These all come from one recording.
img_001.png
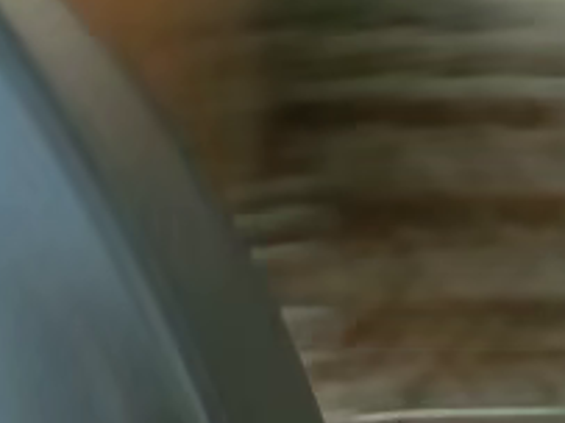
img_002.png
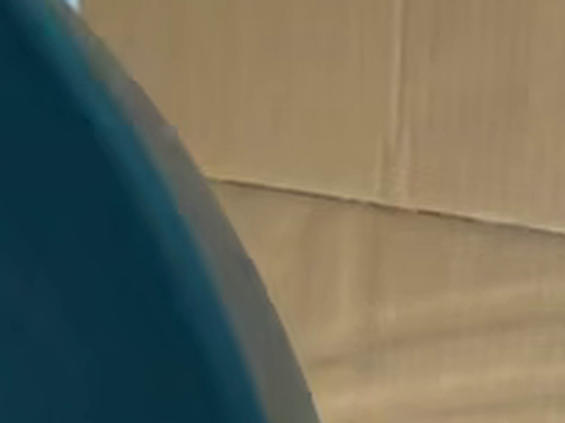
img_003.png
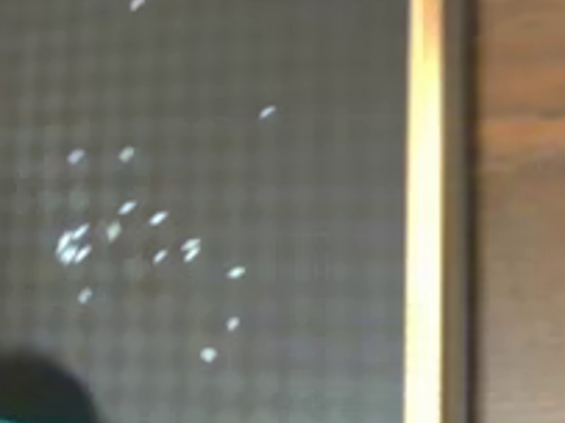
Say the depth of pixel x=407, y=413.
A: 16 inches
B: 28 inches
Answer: A
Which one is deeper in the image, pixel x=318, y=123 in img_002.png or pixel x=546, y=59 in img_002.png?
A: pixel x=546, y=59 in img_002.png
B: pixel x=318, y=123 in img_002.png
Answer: B
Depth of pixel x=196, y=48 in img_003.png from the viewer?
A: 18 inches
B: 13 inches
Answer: A
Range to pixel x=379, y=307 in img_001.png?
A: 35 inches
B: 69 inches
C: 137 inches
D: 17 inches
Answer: D
